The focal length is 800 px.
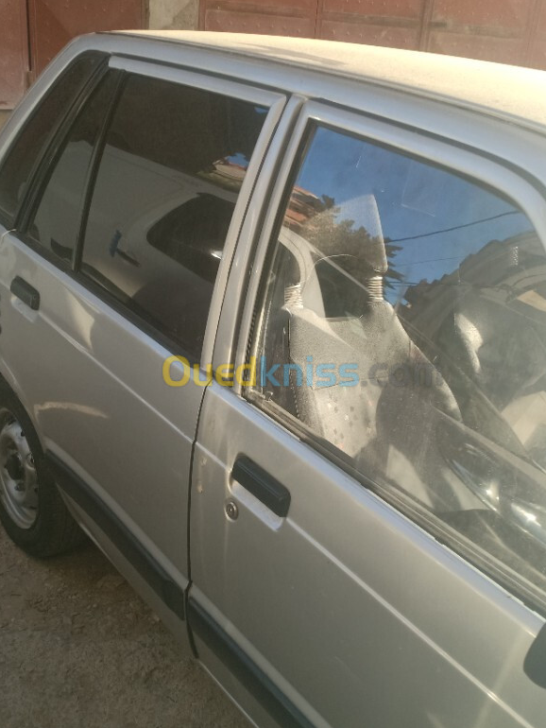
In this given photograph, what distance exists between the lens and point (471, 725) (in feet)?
4.13

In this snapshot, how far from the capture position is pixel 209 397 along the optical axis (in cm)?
175

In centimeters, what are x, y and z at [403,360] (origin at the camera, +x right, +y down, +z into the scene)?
(26, -1, 156)

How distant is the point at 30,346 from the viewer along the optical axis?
243 cm

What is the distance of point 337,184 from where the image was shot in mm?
1632

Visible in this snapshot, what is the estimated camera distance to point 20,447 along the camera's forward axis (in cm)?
279

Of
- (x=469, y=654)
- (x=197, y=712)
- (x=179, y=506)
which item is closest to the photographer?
(x=469, y=654)

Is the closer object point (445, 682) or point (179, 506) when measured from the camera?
point (445, 682)

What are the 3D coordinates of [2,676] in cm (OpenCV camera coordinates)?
(-80, 93, 241)

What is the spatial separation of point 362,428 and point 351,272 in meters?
0.36

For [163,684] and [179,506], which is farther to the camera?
[163,684]

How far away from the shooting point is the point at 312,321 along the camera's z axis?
175 cm

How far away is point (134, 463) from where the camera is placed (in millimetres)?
2046

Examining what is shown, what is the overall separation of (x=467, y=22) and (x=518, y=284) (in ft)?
26.0

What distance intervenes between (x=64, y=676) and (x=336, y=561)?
134 cm

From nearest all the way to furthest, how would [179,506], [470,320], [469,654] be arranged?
[469,654], [470,320], [179,506]

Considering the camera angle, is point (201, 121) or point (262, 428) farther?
point (201, 121)

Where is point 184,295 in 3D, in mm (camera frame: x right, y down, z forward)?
(-209, -162, 1916)

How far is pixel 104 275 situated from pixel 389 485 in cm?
109

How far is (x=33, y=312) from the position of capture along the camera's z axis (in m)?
2.41

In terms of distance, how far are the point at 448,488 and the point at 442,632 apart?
246mm

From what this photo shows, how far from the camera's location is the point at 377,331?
5.38ft

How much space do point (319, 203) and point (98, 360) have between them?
30.7 inches
